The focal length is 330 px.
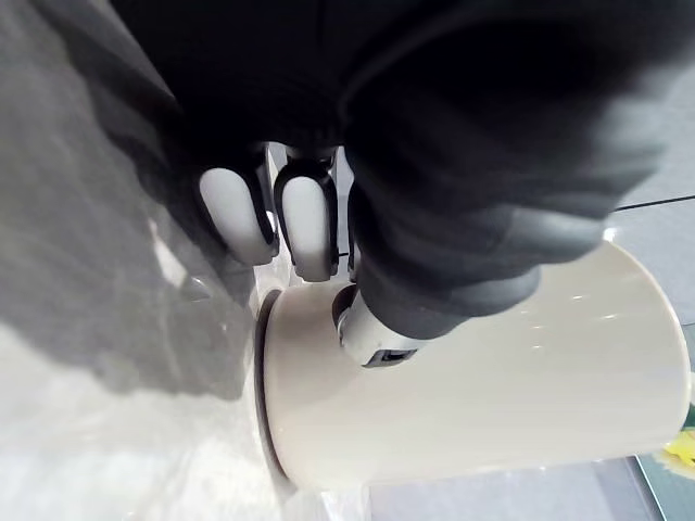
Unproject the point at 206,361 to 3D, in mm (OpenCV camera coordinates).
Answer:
(-42, 25, 92)

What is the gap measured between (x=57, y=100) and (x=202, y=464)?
0.084 m

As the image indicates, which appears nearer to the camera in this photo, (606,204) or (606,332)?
(606,204)

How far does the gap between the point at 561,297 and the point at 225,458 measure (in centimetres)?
12.0

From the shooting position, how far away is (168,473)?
2.77 inches

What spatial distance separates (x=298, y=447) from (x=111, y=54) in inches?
5.03

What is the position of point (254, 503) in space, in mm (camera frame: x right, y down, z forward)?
(-33, 76, 108)

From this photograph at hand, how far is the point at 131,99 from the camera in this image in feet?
0.255

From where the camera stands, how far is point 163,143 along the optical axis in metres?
0.088

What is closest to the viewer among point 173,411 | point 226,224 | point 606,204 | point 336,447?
point 606,204

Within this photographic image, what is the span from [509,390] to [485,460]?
31 mm

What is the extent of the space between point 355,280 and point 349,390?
0.147 ft

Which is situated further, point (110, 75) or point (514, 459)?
point (514, 459)

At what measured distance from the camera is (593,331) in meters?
0.112

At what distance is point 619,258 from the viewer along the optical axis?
0.388 ft

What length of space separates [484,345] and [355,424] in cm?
5.4

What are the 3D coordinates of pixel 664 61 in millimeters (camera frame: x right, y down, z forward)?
(37, -25, 39)

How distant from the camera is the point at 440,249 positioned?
0.204ft

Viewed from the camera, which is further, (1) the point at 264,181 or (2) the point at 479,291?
(1) the point at 264,181

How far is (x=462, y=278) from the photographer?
0.218 ft

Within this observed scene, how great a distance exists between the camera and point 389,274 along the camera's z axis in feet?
0.231

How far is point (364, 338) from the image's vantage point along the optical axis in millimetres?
97

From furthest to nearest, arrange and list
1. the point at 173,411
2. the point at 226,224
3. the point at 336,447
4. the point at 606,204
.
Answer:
the point at 336,447, the point at 226,224, the point at 173,411, the point at 606,204
